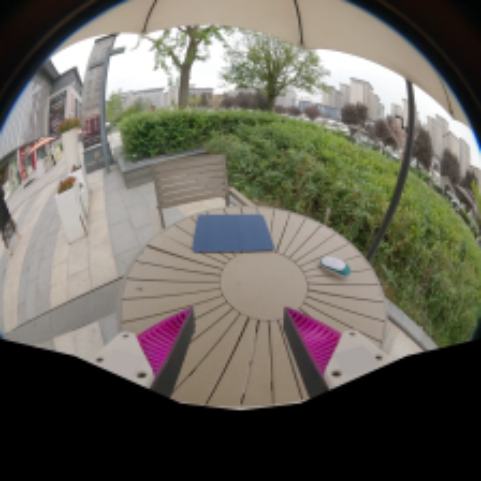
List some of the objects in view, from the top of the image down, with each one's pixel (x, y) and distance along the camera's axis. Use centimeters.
1. wooden slatted chair: [181, 179], 106.0 cm
2. dark blue placemat: [213, 232], 63.7 cm

